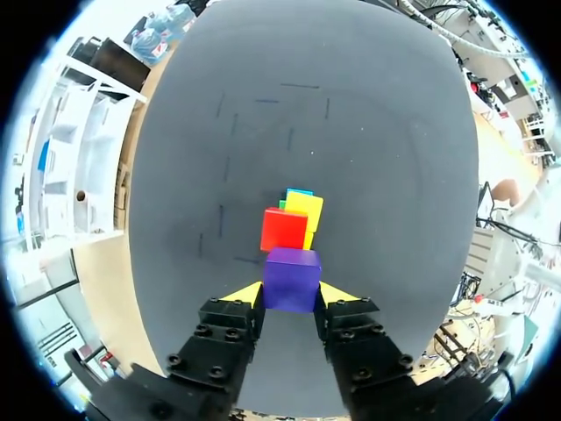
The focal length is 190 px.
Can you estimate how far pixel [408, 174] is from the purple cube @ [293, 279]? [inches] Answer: 9.5 in
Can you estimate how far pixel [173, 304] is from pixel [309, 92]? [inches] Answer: 17.0 in
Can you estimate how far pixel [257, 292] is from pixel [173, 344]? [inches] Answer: 15.9 in
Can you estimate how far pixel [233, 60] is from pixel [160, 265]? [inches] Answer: 15.2 in
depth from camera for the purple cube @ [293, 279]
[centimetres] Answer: 9.6 cm
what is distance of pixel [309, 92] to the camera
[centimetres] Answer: 22.8 cm
